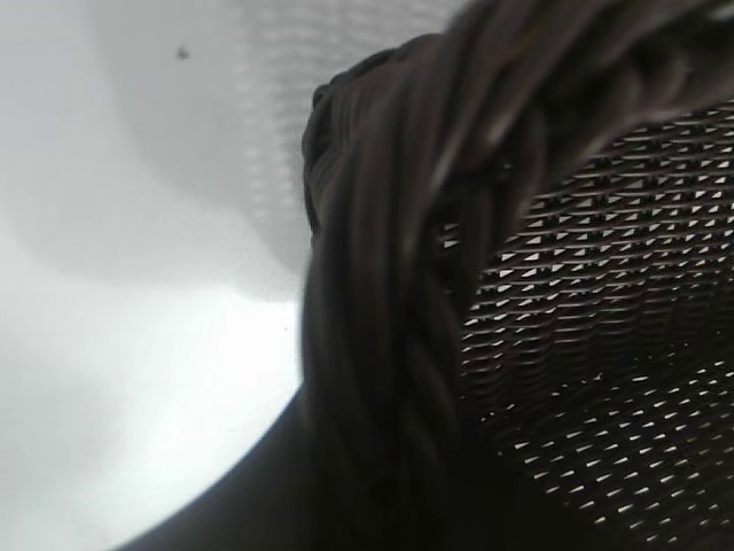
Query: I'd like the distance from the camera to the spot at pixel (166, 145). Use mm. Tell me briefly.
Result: The estimated depth of the spot at pixel (166, 145) from the camera is 211 millimetres.
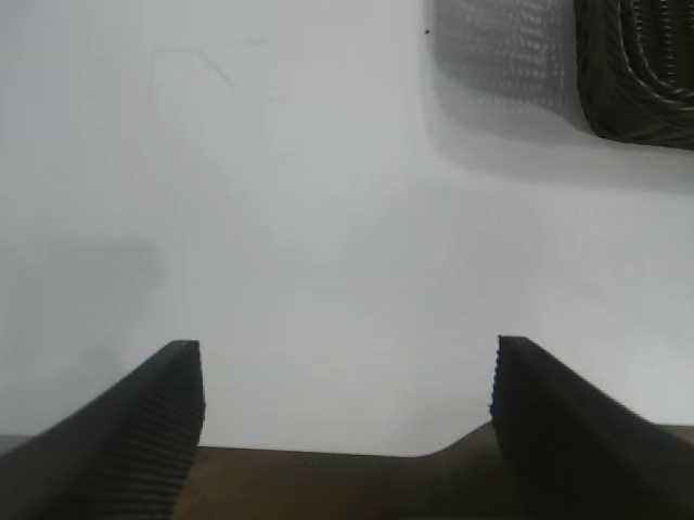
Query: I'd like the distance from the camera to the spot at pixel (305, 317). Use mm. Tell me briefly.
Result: The estimated depth of the spot at pixel (305, 317) from the camera is 317 millimetres.
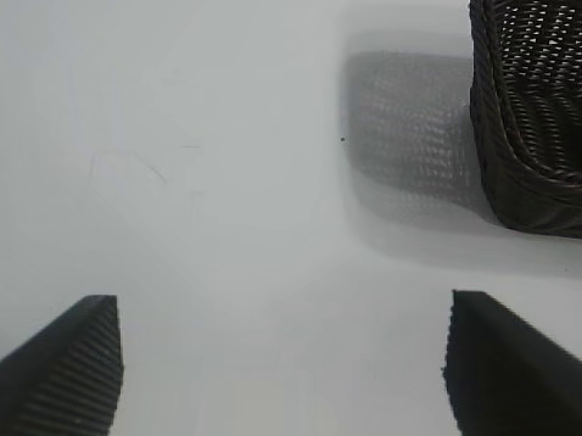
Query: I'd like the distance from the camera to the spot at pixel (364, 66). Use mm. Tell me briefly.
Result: The estimated depth of the spot at pixel (364, 66) from the camera is 520 millimetres.
